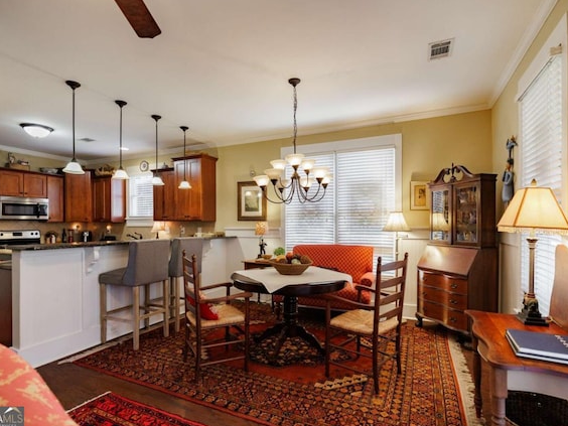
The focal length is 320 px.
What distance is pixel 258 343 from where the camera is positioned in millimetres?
3223

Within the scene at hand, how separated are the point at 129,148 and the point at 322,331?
16.0 feet

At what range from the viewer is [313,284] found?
2646mm

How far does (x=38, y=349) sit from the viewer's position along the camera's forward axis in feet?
9.32

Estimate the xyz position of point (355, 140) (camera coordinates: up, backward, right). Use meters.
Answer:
(1.04, -4.56, 1.01)

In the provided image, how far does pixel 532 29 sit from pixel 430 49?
0.67 metres

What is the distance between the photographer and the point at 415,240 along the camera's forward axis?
13.7 ft

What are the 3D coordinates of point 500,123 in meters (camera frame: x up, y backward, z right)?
(0.97, -3.46, 2.33)

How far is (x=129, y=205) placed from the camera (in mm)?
6535

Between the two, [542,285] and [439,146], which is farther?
[439,146]

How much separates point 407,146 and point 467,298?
203 cm

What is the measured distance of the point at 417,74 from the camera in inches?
121

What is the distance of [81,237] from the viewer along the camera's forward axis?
680cm

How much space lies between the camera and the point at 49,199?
611cm

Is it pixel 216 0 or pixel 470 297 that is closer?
pixel 216 0

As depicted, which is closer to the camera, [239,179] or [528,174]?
[528,174]

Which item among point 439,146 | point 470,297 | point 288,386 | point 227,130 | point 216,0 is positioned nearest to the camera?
point 216,0

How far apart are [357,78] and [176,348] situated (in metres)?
3.24

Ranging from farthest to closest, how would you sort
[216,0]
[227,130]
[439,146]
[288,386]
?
[227,130] > [439,146] > [288,386] > [216,0]

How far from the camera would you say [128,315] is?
3630 millimetres

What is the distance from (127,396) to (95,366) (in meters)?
0.72

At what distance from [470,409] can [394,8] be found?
2738mm

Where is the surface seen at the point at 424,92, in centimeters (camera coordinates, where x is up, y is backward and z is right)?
(133, -352, 155)
